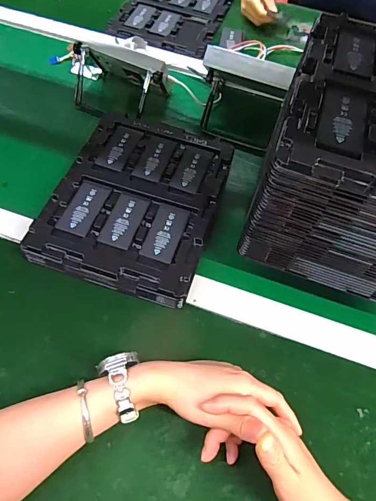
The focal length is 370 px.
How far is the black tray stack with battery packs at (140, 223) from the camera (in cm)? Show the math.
Edge pixels: (28, 227), (191, 284)
Physical size ≈ 24.9 cm
Size in the image = √((191 - 28)² + (284 - 227)²) = 173 px
Depth = focal length × physical size / size in the image = 370 × 24.9 / 173 = 53.3 cm
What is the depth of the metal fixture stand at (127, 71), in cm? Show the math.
Edge pixels: (71, 72), (168, 72)
Physical size ≈ 16.6 cm
Size in the image = 168 - 71 = 97 px
Depth = focal length × physical size / size in the image = 370 × 16.6 / 97 = 63.3 cm
